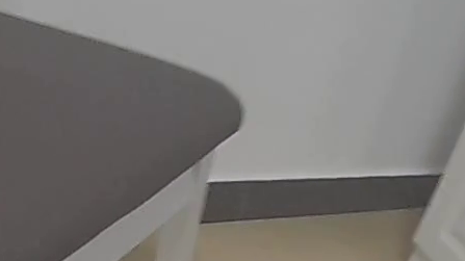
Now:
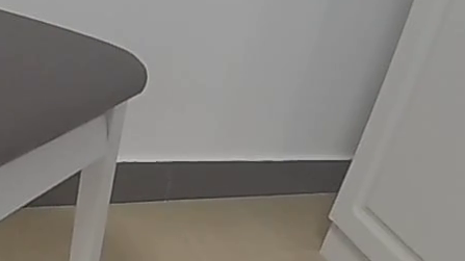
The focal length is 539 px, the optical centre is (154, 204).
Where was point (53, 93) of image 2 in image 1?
[140, 147]
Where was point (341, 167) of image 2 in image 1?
[427, 184]
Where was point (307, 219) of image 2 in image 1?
[388, 241]
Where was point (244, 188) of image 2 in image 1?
[322, 206]
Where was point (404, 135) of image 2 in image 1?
out of view
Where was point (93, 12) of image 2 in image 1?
[164, 24]
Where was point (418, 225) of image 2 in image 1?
out of view
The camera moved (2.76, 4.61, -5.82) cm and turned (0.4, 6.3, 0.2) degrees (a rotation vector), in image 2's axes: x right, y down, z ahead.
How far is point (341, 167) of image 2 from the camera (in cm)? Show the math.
Match in image 1: (427, 184)
Lens distortion: too large to triangulate
Depth by eye: about 126.0 cm
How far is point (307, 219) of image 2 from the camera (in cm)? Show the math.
Match in image 1: (388, 241)
Lens distortion: too large to triangulate
Depth by eye: about 116.6 cm
